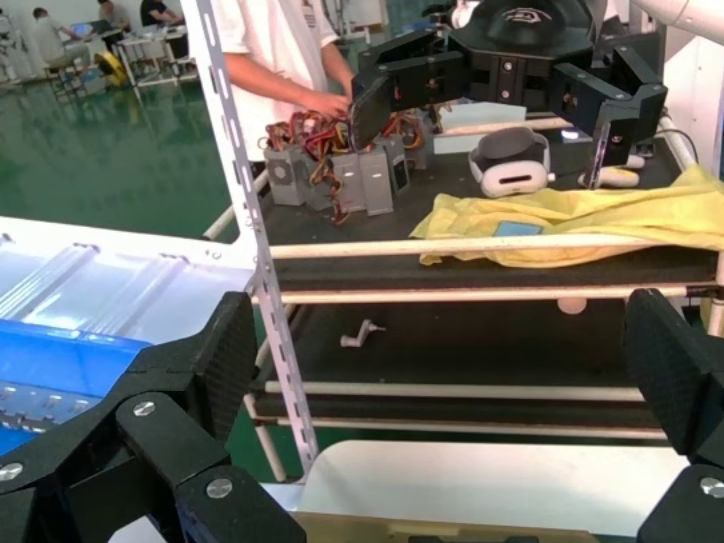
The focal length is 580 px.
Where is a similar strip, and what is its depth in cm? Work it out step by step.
Location: (18, 403)
Endpoints: (18, 429), (26, 384)
Size in the image = sqrt((26 - 18)^2 + (429 - 384)^2) = 46 px
Actual size ≈ 3.8 cm
Depth = focal length * actual size / size in the image = 580 * 3.8 / 46 = 47.9 cm
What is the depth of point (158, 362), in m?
0.123
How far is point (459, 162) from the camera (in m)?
1.687
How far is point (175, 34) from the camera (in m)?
5.449
